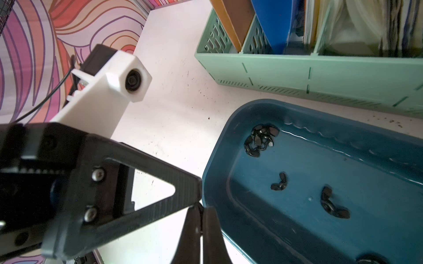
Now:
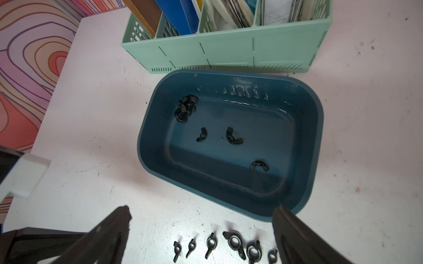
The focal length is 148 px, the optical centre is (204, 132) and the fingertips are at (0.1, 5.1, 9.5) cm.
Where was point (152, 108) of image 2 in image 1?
[224, 137]
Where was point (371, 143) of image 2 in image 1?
out of view
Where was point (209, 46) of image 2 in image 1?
[323, 73]
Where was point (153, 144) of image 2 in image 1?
[217, 176]
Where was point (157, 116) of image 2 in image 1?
[226, 146]
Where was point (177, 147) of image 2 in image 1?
[242, 185]
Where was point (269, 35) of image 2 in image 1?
out of view
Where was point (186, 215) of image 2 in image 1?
out of view
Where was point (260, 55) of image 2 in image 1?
[422, 97]
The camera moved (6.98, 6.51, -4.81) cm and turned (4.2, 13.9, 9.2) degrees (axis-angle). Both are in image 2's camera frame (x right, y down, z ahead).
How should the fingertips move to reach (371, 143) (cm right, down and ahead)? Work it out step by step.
Match in image 1: out of view, so can't triangulate
Depth ≈ 19.7 cm
Right of the camera ≈ 22.4 cm
Down from the camera ≈ 1.4 cm
From the fingertips = (right, down, depth) - fingertips = (22.4, 1.4, 19.7) - (0.1, 5.1, 9.5) = (22.3, -3.7, 10.2) cm
Between the fingers? no
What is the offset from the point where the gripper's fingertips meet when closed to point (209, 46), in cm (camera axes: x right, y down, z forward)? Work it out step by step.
Match in image 1: (323, 73)
Lens distortion: small
Corrected for the turn = (323, 73) rotated by (-4.2, -13.9, -9.2) degrees = (263, 79)
Parallax in x = 263 - 209 = 54 px
Pixels from centre = 263 - 204 = 59 px
Depth = (focal length * move right - pixels from centre * move ahead) / parallax = (148 * 6.98 - 59 * (-4.81)) / 54 = (1033.04 - (-283.79)) / 54 = 1316.83 / 54 = 24.4 cm
Right of the camera ≈ 0.8 cm
Down from the camera ≈ -13.1 cm
From the fingertips = (right, down, depth) - fingertips = (0.8, -13.1, 24.4) - (0.1, 5.1, 9.5) = (0.7, -18.2, 14.9) cm
Between the fingers? no
